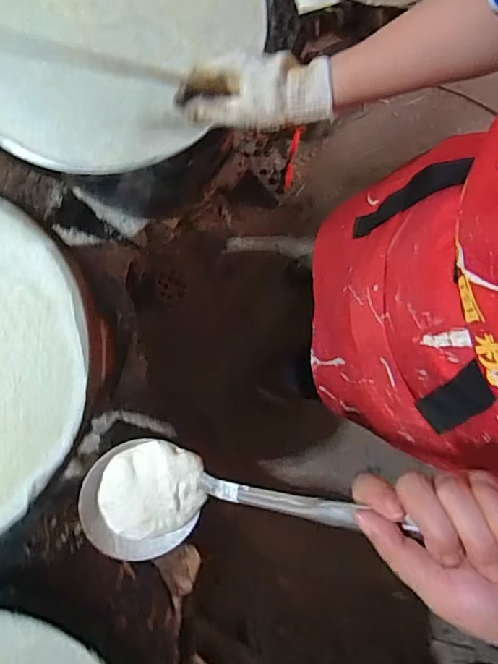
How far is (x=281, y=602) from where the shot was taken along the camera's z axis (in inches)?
61.68

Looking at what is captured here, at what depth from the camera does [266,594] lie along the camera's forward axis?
1566 millimetres

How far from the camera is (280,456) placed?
1.46m

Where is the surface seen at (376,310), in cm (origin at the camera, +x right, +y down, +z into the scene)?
(13.9, -3.3, 58.9)

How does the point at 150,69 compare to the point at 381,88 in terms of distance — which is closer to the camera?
the point at 381,88

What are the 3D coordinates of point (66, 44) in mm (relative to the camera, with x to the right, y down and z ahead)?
(-214, -335, 503)

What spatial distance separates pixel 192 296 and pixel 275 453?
0.47 m

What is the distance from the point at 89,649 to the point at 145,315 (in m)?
0.80

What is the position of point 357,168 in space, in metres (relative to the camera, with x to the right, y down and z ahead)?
(0.310, -0.484, 1.409)

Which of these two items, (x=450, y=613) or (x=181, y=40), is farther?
(x=181, y=40)

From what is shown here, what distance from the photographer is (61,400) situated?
1.744ft

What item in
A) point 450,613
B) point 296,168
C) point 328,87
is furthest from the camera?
point 296,168

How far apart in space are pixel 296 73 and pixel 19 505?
1.660ft

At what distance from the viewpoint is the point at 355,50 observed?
42.5cm

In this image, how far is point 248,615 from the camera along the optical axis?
4.966ft

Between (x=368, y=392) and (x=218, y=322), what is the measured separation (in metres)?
0.69

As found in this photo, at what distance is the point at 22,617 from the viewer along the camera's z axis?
1.887 feet

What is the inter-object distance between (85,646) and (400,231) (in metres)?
0.53

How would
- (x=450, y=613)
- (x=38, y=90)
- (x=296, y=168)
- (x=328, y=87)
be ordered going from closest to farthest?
1. (x=450, y=613)
2. (x=328, y=87)
3. (x=38, y=90)
4. (x=296, y=168)

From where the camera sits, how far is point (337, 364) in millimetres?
801

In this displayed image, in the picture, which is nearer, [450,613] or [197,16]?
[450,613]

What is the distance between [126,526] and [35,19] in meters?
0.54

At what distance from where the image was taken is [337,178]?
1.41 meters
